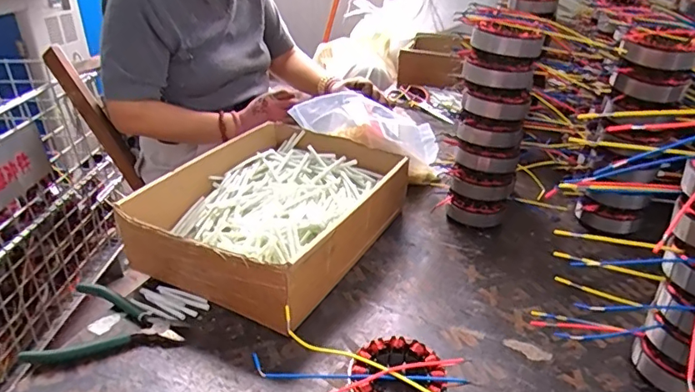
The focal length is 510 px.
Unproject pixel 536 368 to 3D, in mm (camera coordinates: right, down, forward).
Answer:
(187, 170, 507)

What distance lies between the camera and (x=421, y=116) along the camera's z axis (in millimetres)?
1118

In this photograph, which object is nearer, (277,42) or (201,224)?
(201,224)

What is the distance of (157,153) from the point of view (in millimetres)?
1050

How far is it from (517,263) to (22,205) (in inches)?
37.60

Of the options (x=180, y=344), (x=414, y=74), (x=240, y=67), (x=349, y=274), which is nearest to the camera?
(x=180, y=344)

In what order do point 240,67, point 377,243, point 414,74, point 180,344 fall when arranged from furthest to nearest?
point 414,74
point 240,67
point 377,243
point 180,344

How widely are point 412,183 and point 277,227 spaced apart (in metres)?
0.280

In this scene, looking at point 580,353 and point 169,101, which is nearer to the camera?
point 580,353

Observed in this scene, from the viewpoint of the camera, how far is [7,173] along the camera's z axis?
0.973 meters

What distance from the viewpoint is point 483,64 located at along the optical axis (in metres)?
0.650

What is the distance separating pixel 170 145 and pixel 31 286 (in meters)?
0.429

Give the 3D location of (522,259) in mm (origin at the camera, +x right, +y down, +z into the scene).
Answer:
(228, 83, 667)

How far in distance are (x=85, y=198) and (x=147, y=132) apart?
12.61 inches

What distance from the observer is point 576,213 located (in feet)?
2.441

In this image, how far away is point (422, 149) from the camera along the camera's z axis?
30.03 inches

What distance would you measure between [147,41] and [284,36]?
0.356 metres

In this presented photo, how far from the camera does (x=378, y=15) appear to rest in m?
1.542

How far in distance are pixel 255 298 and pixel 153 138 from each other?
0.669 meters

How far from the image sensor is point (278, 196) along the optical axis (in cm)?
67.5

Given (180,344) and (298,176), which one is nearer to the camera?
(180,344)

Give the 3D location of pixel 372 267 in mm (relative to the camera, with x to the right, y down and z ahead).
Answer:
(31, 89, 643)

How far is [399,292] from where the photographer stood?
1.975 ft
